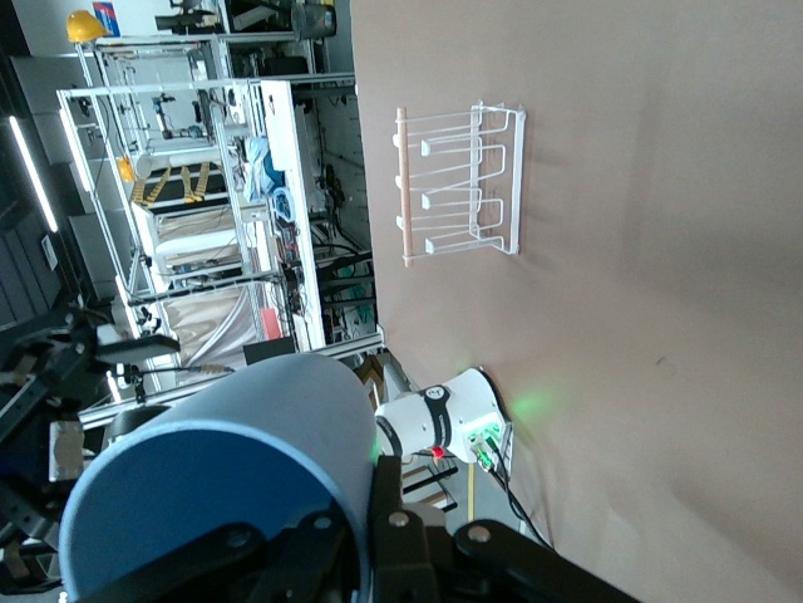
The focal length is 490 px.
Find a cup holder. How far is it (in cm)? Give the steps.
Pixel: (458, 182)
Edges: (459, 113), (463, 251)
Span in pixels = sqrt((463 - 459)^2 + (251 - 113)^2) = 138 px
Actual span ≈ 26.0 cm
Distance = focal length * actual span / span in pixels = 490 * 26.0 / 138 = 92.3 cm
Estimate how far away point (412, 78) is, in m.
1.066
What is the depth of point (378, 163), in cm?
139.2
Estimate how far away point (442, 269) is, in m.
1.148
